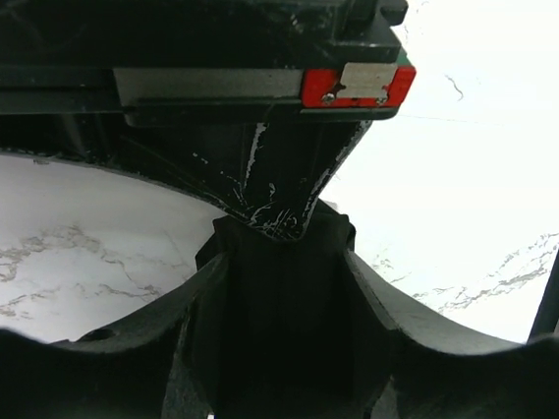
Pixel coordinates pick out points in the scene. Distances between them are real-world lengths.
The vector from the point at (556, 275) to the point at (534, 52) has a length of 11.6 cm.
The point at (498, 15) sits 15.0 cm from the camera.
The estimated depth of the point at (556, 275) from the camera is 19.8 cm.
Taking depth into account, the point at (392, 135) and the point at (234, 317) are 9.6 cm apart.
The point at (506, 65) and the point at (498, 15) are 2.0 cm apart.
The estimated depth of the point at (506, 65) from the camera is 15.7 cm.
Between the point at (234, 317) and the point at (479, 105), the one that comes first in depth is the point at (234, 317).
